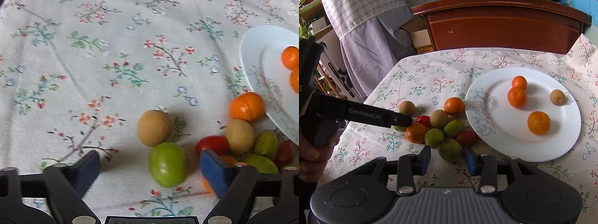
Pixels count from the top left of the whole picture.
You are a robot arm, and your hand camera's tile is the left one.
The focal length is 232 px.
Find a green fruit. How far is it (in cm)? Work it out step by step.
Position in the image: (168, 168)
Edges: (148, 166), (187, 163)
Span in the image = √((187 - 148)² + (166 - 163)²) = 39 px
Physical span ≈ 2.8 cm
Distance from the camera = focal length × physical span / span in the image = 232 × 2.8 / 39 = 16.7 cm
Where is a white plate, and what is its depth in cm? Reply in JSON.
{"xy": [251, 58], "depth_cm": 25.1}
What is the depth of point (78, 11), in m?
0.261
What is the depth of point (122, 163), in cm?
17.3
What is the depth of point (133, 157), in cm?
17.7
